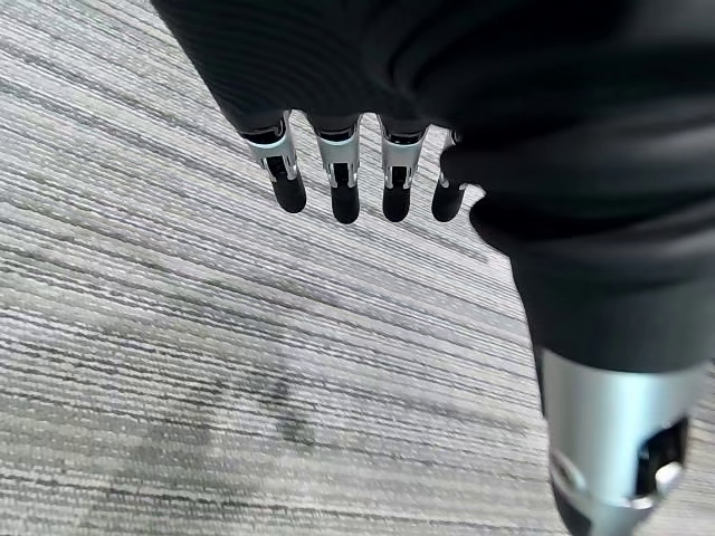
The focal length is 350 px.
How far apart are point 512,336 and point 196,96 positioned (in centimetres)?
38.0

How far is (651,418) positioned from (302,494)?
222 millimetres

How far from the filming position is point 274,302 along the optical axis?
0.878ft

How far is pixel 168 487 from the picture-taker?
199 millimetres

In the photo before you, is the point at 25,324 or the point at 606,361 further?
the point at 25,324

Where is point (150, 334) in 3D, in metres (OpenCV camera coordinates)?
(-0.136, 0.029, 0.221)

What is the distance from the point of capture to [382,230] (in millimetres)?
346

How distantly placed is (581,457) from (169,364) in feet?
0.74

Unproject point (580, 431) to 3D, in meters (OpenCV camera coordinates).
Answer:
(0.042, 0.028, 0.069)

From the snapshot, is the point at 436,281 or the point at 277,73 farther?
the point at 436,281

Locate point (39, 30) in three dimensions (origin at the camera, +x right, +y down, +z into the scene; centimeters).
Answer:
(-24.5, -19.4, 25.7)

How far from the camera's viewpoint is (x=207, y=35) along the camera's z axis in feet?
0.23

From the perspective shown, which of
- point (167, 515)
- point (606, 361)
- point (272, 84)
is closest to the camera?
point (606, 361)

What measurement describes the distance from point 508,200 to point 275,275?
0.772 ft

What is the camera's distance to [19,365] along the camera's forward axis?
187 mm

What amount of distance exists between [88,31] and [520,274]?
383 millimetres

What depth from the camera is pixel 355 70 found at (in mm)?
72

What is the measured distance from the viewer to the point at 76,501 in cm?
17.8

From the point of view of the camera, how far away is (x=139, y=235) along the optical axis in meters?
0.24

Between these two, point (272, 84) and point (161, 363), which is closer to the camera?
point (272, 84)

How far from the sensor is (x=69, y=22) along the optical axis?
0.27 metres

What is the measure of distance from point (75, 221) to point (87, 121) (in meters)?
0.08

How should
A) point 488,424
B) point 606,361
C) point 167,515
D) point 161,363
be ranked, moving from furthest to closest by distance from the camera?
point 488,424
point 161,363
point 167,515
point 606,361
